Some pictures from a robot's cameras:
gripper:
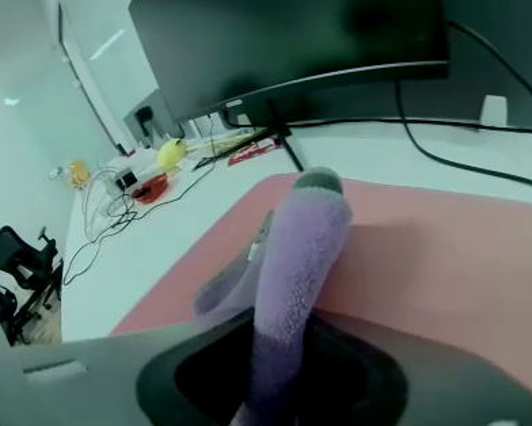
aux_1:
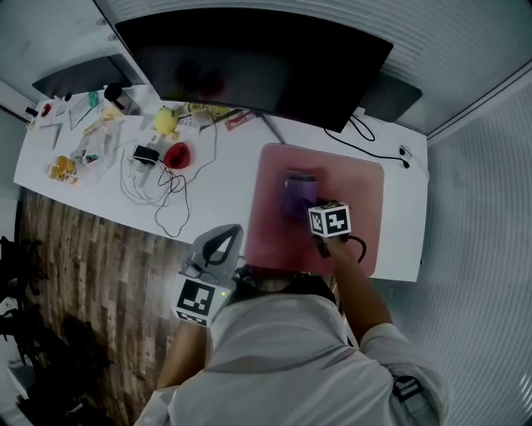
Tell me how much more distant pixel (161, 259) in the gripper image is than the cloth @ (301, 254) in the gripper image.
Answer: 7.3in
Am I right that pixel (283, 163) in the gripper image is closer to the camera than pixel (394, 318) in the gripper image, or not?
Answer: No
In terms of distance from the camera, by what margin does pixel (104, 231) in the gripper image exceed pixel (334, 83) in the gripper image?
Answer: 8.7in
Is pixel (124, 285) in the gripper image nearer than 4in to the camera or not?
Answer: No
